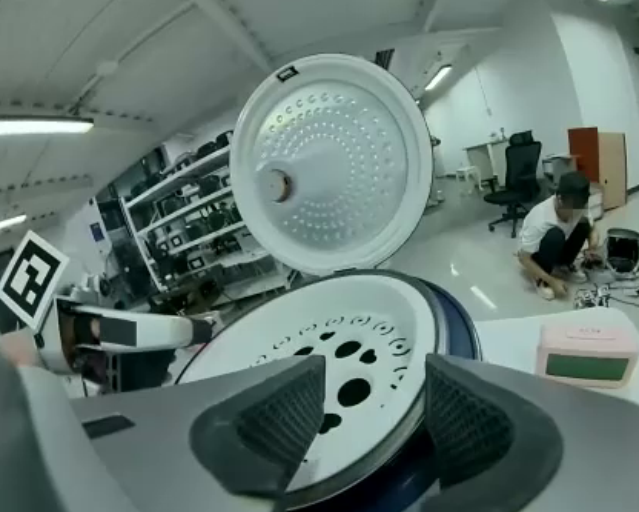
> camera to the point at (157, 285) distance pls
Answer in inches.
125.6 inches
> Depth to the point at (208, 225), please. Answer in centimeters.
301.0 centimeters
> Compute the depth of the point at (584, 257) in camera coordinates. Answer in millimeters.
1054 millimeters
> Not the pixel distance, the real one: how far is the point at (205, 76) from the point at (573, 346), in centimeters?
362.7 centimeters
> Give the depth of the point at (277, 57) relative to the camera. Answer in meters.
2.430 meters
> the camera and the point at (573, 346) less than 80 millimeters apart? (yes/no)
No
